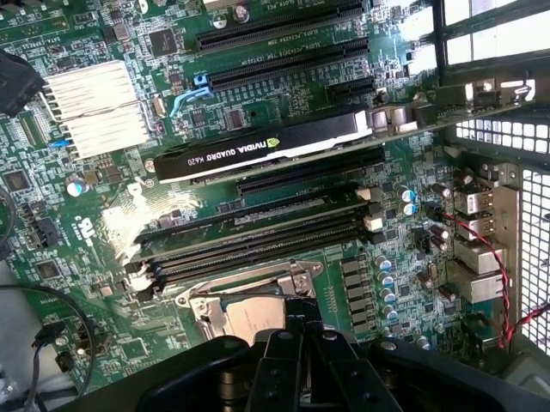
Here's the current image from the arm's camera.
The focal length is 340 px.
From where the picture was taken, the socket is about 229 millimetres away.
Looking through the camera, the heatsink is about 179 millimetres away.
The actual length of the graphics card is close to 86 millimetres.
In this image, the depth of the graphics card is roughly 133 millimetres.
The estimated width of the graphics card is 13 millimetres.
